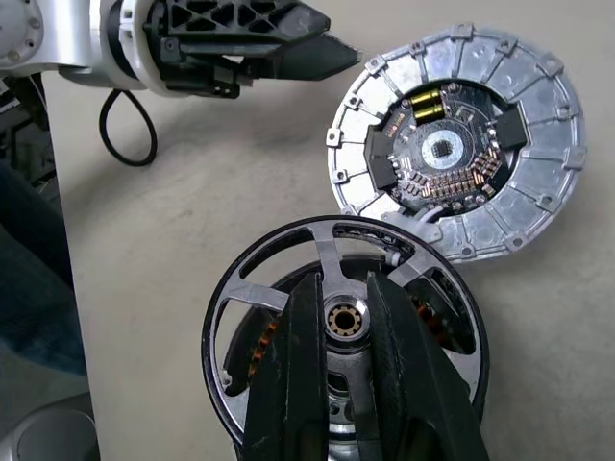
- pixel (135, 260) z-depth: 233mm
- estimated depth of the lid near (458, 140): 134mm
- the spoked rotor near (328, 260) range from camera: 101mm
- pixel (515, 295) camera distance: 150mm
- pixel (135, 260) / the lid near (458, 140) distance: 194mm
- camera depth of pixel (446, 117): 136mm
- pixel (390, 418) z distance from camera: 64mm
